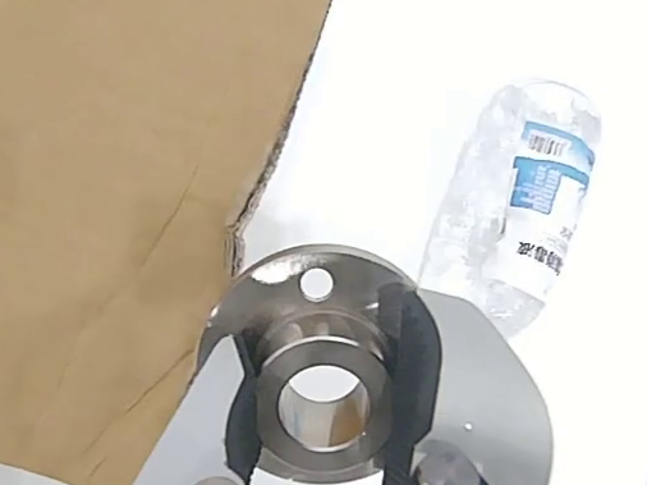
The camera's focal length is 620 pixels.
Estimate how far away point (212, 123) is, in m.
0.215
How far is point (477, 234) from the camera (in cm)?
35.5
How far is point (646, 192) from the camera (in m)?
0.412
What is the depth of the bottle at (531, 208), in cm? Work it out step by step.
Actual size ≈ 7.9 cm
Endpoints: (452, 177), (576, 226)
Size in the image = √((576 - 452)² + (226 - 177)²) = 133 px
Distance = focal length × actual size / size in the image = 620 × 7.9 / 133 = 36.8 cm
